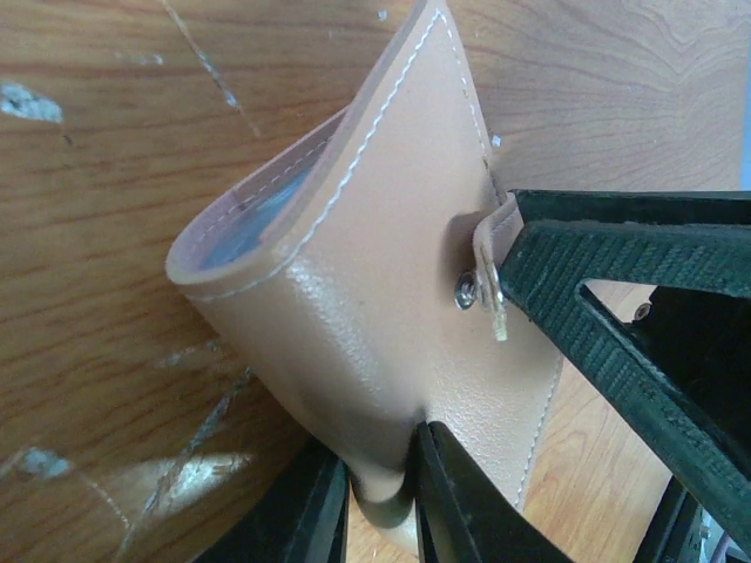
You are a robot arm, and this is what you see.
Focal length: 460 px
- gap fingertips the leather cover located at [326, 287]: 44 millimeters.
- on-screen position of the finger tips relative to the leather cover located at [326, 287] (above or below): Below.
